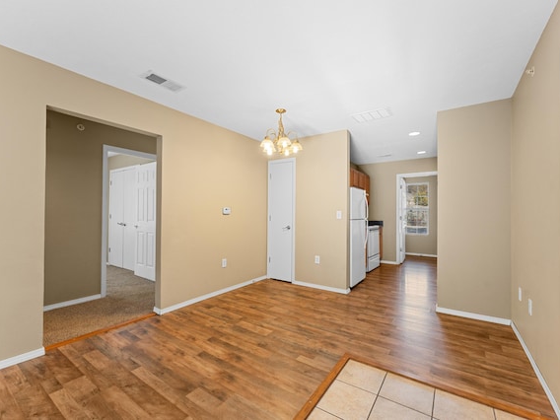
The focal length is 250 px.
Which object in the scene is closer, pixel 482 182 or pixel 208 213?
pixel 482 182

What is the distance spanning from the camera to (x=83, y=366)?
6.97 feet

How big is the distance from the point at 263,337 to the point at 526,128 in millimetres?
3195

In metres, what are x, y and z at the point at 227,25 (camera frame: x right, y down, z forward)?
(-0.38, -1.34, 1.84)

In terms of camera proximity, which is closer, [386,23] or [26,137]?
[386,23]

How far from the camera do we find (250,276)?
4.55 metres

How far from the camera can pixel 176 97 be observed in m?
3.02

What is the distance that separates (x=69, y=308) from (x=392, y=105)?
16.1 ft

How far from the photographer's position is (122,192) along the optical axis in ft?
18.0

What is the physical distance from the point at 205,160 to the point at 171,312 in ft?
6.96

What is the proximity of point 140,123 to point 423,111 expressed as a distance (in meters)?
3.54

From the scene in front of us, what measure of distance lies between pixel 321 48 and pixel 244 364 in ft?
8.88

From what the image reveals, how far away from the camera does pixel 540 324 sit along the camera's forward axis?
6.02ft

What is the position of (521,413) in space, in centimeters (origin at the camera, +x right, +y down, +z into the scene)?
(151, 127, 151)

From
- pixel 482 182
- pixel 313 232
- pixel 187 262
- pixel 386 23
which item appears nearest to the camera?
pixel 386 23

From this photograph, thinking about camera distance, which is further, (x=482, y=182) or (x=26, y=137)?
(x=482, y=182)

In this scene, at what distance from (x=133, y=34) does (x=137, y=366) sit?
2646 millimetres

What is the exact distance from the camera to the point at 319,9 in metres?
1.66

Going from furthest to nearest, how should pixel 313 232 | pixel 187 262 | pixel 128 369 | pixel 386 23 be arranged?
pixel 313 232 > pixel 187 262 > pixel 128 369 > pixel 386 23

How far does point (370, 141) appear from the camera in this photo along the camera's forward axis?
461 cm

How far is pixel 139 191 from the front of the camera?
5.03 metres

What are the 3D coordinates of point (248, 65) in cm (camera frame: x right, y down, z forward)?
(-28, -133, 233)

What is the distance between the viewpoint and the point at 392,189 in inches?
251
